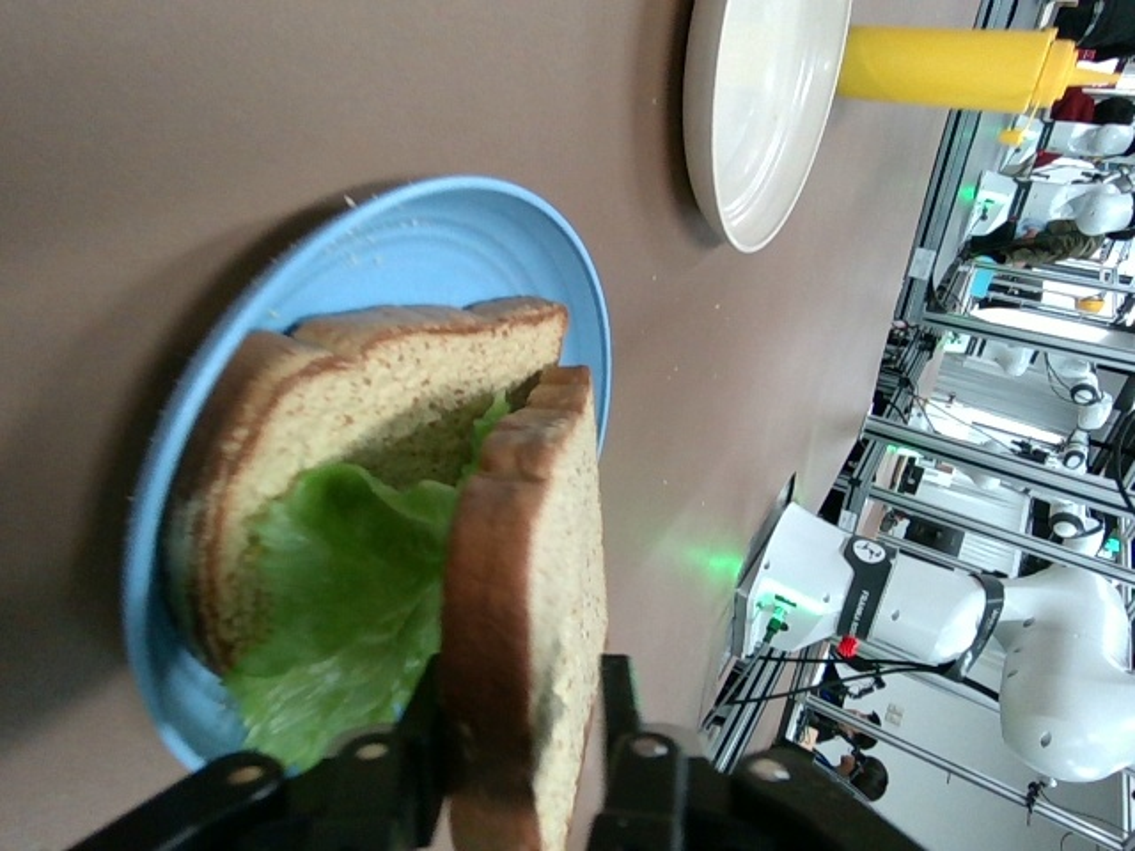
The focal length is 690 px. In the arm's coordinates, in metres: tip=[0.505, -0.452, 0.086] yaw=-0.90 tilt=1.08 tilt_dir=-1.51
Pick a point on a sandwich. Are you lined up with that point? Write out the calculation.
Sandwich: pixel (383, 500)
Going straight down, the gripper lands at: (359, 593)
Offset right in the picture ≈ 0.015 m
Offset up in the picture ≈ 0.022 m
Picture right, in the arm's axes = (cos(yaw), sin(yaw)) = (cos(-0.90), sin(-0.90)) = (0.622, -0.783)
Picture up, in the arm's axes = (-sin(yaw), cos(yaw)) = (0.783, 0.622)
Move = offset right × picture right + offset up × picture up = 0.015 × (0.622, -0.783) + 0.022 × (0.783, 0.622) = (0.027, 0.002) m
Goal = tip + move = (0.505, -0.452) + (0.027, 0.002) = (0.532, -0.450) m
Length of the move = √(0.027² + 0.002²) = 0.027 m
Lined up (within 0.02 m)? 0.027 ≥ 0.02, so no
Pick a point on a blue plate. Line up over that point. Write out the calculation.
Blue plate: pixel (447, 240)
Going straight down, the gripper lands at: (359, 593)
Offset right in the picture ≈ 0.085 m
Offset up in the picture ≈ 0.070 m
Picture right, in the arm's axes = (cos(yaw), sin(yaw)) = (cos(-0.90), sin(-0.90)) = (0.622, -0.783)
Picture up, in the arm's axes = (-sin(yaw), cos(yaw)) = (0.783, 0.622)
Move = offset right × picture right + offset up × picture up = 0.085 × (0.622, -0.783) + 0.070 × (0.783, 0.622) = (0.108, -0.023) m
Goal = tip + move = (0.505, -0.452) + (0.108, -0.023) = (0.613, -0.475) m
Length of the move = √(0.108² + (-0.023)²) = 0.110 m
Already lined up (within 0.02 m)? 0.110 ≥ 0.02, so no
